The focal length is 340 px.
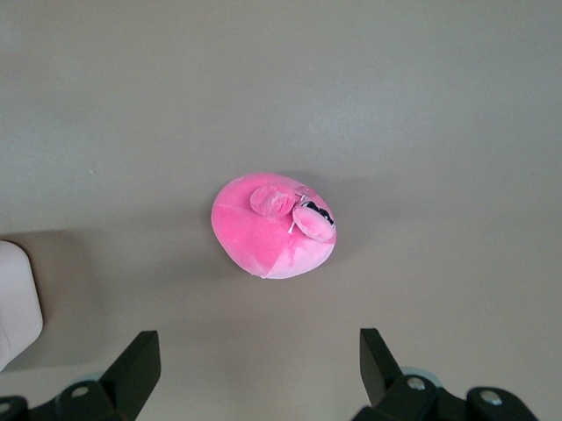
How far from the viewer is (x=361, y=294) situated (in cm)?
59.8

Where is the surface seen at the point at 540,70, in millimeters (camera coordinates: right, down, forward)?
(406, -223, 531)

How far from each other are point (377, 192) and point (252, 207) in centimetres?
24.6

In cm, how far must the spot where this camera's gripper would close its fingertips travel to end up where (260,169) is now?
42.5

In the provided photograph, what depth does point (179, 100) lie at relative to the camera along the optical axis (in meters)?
0.551

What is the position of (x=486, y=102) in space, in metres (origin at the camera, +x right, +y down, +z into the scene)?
(0.326, -0.177, 0.541)

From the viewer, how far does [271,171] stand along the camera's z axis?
568 mm

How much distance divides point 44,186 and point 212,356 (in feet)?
1.377

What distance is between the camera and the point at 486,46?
52.8 cm

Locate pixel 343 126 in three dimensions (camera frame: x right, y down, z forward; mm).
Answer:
(99, -139, 553)

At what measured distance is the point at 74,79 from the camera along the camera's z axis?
54.8 cm

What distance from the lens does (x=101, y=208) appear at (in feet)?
1.909

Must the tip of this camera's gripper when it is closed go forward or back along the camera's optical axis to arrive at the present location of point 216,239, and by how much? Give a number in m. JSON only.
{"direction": "forward", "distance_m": 0.424}

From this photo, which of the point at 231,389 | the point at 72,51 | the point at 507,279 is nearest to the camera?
the point at 72,51

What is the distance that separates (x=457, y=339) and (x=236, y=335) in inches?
15.75

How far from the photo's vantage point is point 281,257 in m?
0.449

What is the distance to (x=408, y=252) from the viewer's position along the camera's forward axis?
1.917 ft

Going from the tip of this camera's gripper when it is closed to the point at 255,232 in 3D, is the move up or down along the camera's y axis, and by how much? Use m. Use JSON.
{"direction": "up", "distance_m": 0.032}

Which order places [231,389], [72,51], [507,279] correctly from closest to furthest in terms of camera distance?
1. [72,51]
2. [507,279]
3. [231,389]

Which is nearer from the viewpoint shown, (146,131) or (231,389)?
(146,131)

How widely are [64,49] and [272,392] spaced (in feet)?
2.270

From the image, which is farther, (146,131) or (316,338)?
(316,338)

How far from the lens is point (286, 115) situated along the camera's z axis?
0.552m

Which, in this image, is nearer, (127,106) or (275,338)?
(127,106)

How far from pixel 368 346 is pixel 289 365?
541mm

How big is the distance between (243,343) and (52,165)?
1.490 ft

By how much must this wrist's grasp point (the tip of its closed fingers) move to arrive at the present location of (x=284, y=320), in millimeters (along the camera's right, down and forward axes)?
(14, 135, 445)
